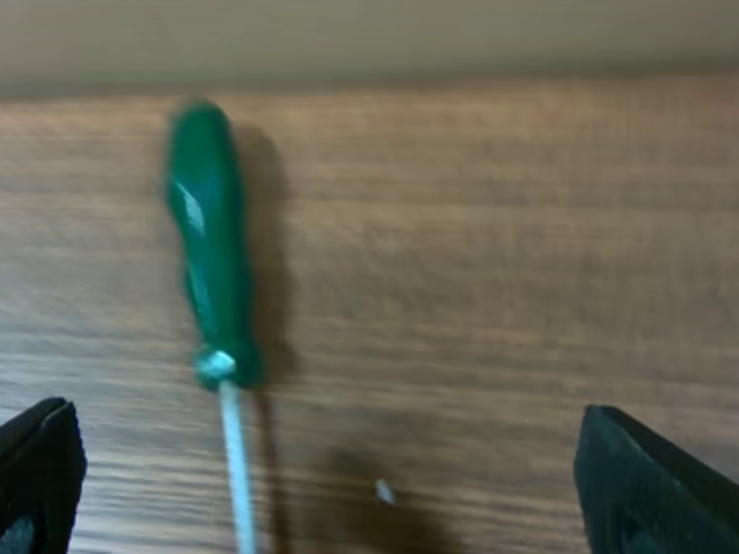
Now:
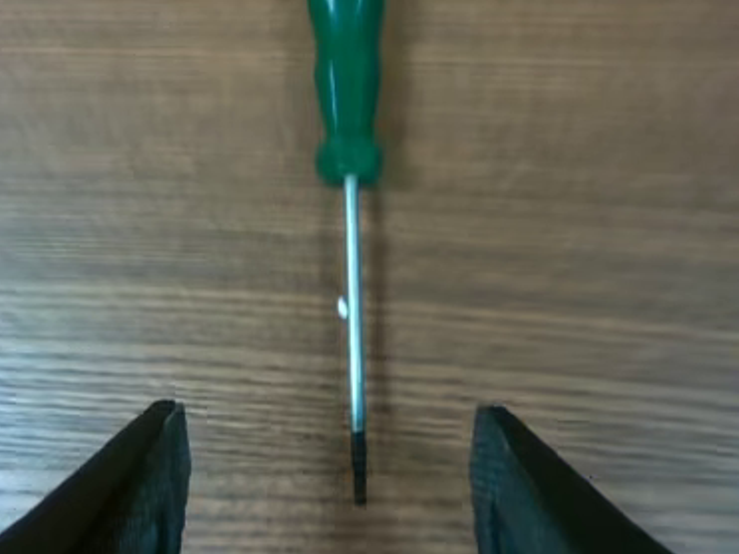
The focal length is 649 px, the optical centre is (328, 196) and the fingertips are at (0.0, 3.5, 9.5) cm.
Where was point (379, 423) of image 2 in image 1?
out of view
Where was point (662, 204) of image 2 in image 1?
[734, 380]
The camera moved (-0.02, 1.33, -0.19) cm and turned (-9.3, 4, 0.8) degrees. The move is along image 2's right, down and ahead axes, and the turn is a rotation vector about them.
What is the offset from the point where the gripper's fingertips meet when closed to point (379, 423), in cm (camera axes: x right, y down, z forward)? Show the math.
Same point in image 1: out of view, so can't triangulate
Depth ~ 13.1 cm
Right of the camera = (x - centre x) * depth / focal length = (379 - 328) * 13.1 / 649 = 1.0 cm
Down from the camera = (y - centre y) * depth / focal length = (423 - 196) * 13.1 / 649 = 4.6 cm
From the fingertips = (right, down, depth) - fingertips = (1.0, 4.6, 13.1) - (0.0, 3.5, 9.5) = (1.0, 1.1, 3.6) cm
Would closing now pinch that exact spot? no
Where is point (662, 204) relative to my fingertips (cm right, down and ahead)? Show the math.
Same point in image 1: (734, 380)
Lens distortion: small
Without the rotation = (734, 380) rotated by (9.3, -4, -0.8) degrees = (664, 260)
Disparity in y = 260 - 204 = 56 px
Pixels from centre = 260 - 196 = 64 px
Depth = (focal length * move down - pixels from centre * move ahead) / disparity = (649 * 1.33 - 64 * (-0.19)) / 56 = (863.17 - (-12.16)) / 56 = 875.33 / 56 = 15.6 cm
Right of the camera = (x - centre x) * depth / focal length = (662 - 328) * 15.6 / 649 = 8.0 cm
Down from the camera = (y - centre y) * depth / focal length = (204 - 196) * 15.6 / 649 = 0.2 cm
From the fingertips = (right, down, depth) - fingertips = (8.0, 0.2, 15.6) - (0.0, 3.5, 9.5) = (8.0, -3.3, 6.1) cm
Would closing now pinch that exact spot? no
